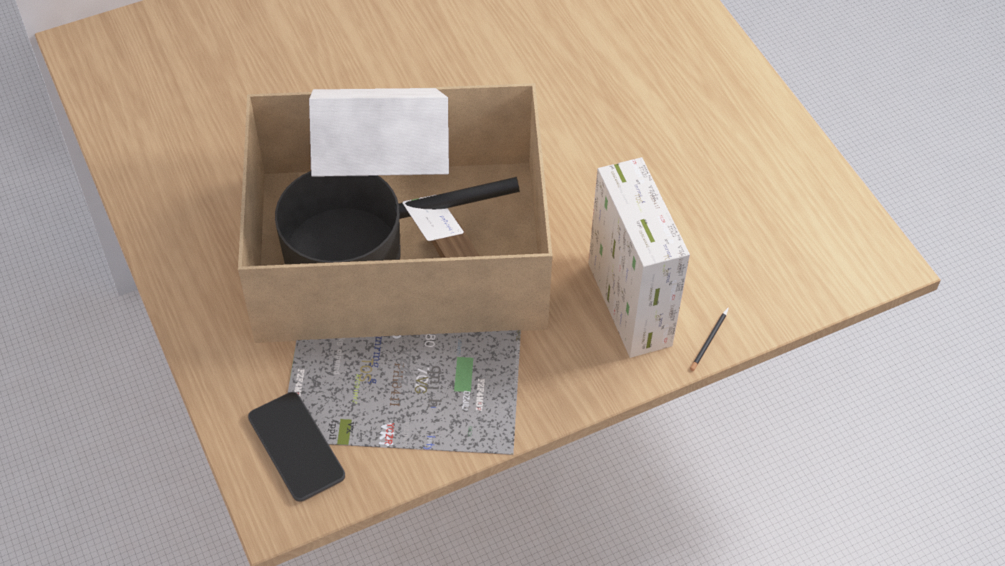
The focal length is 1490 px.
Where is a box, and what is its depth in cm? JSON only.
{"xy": [637, 256], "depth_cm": 185.9}
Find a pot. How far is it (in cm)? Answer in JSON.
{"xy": [357, 216], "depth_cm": 214.1}
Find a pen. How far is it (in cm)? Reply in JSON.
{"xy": [708, 340], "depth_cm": 202.3}
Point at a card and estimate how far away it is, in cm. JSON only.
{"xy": [434, 222], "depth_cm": 201.7}
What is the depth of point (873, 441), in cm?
276.8
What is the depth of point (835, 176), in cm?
220.3
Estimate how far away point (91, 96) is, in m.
2.28
